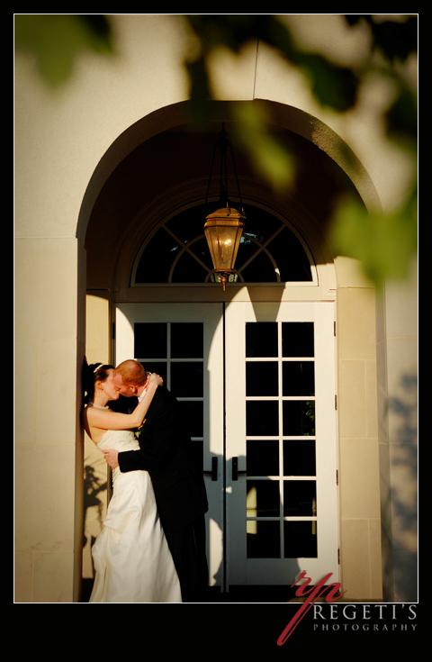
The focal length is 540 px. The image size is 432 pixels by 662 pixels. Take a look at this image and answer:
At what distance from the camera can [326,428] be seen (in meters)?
5.26

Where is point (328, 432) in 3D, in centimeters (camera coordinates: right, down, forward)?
(109, 99, 526)

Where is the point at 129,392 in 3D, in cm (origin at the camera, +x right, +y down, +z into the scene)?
(-58, 41, 365)

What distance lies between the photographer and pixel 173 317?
17.6ft

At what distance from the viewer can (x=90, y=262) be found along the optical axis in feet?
17.5

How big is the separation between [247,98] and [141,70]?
658 mm

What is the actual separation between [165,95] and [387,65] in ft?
6.31

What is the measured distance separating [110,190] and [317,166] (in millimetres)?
2059

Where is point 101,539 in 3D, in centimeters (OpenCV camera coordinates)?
(-76, 138, 359)

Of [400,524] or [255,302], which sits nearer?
[400,524]

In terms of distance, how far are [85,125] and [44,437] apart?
1.85m

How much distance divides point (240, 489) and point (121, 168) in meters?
3.35

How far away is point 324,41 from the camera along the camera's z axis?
2717mm

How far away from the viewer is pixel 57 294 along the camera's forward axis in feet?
10.4

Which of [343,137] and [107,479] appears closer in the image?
[343,137]

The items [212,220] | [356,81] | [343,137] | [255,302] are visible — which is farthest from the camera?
[255,302]

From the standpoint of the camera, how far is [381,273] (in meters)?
1.06

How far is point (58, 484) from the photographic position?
3.11 metres

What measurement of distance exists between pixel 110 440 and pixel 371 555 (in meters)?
2.83

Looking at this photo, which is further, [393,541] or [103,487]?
[103,487]

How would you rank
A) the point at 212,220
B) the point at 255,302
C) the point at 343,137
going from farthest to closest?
the point at 255,302 > the point at 212,220 > the point at 343,137

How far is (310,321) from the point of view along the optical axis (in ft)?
17.6

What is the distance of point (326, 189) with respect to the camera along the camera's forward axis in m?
5.37
